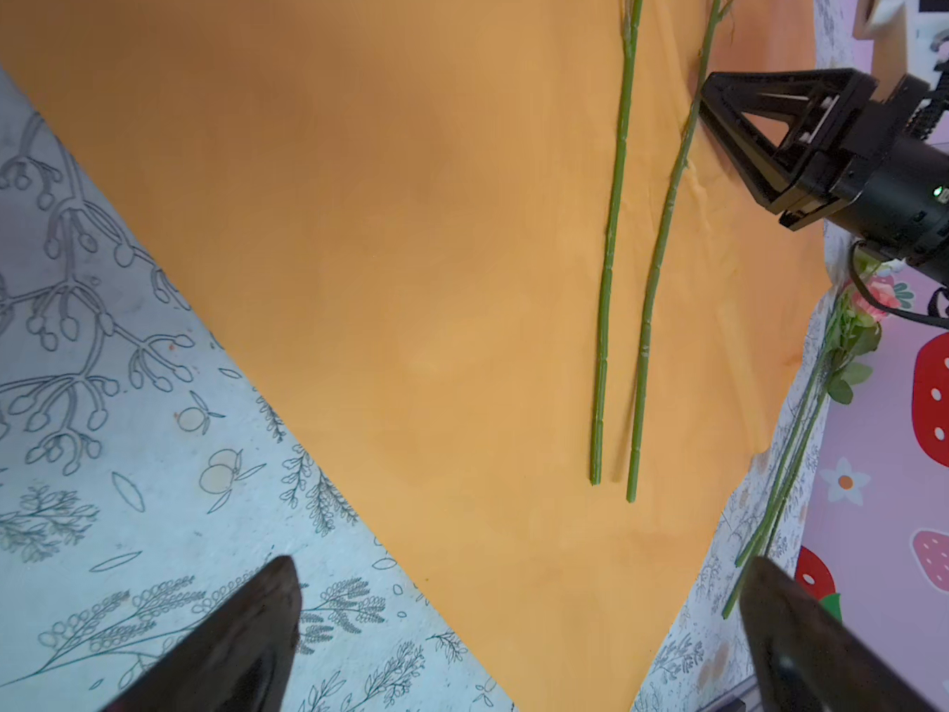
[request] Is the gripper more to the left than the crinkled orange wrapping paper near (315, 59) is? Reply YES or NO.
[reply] NO
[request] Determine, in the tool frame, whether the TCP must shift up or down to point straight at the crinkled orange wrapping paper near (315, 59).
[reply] up
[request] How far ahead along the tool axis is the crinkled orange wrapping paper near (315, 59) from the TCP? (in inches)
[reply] 4.3
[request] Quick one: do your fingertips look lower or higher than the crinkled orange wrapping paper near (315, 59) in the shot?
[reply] lower
